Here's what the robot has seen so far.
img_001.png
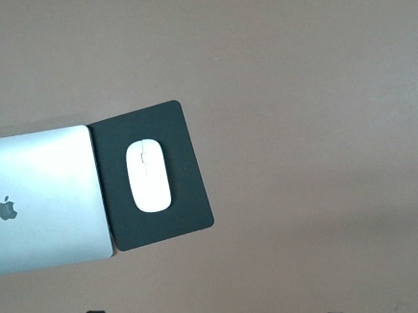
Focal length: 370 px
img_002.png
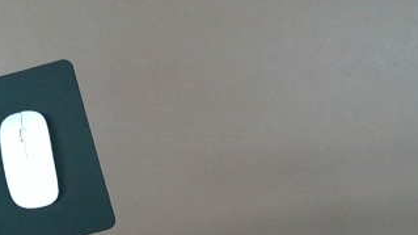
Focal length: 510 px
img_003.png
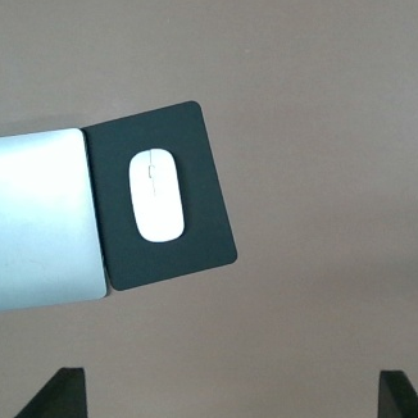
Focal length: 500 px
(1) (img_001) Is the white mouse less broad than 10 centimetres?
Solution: Yes.
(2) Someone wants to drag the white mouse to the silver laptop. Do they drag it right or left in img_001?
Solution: Left.
